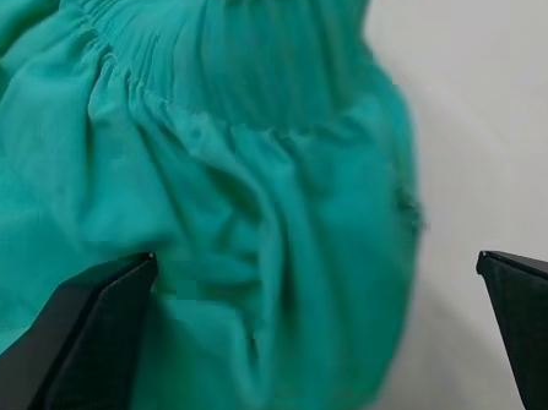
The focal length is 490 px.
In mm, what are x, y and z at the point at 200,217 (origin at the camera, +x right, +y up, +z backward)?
(-14, -2, -94)

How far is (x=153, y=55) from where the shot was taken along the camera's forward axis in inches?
3.77

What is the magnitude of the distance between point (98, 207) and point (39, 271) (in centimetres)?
2.6

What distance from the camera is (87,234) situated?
0.10 metres

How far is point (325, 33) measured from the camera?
0.264 feet

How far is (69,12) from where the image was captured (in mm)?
110

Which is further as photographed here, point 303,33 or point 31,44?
point 31,44

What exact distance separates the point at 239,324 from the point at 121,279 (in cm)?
2.4

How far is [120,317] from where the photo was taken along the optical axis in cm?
8.0

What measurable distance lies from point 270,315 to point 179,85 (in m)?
0.05

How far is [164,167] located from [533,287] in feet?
0.23

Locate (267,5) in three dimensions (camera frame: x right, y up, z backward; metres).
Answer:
(-0.001, 0.032, -0.078)

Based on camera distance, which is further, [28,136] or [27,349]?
[28,136]

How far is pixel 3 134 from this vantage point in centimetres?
10.4

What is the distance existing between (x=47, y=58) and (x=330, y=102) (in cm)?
6.4

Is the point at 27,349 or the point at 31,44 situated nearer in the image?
the point at 27,349

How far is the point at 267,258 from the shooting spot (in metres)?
0.09

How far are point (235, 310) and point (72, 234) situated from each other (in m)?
0.04

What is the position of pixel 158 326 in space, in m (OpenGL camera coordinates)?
(-0.022, -0.024, -0.094)

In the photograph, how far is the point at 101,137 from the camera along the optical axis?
0.10 m

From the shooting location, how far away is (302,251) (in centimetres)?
8.9
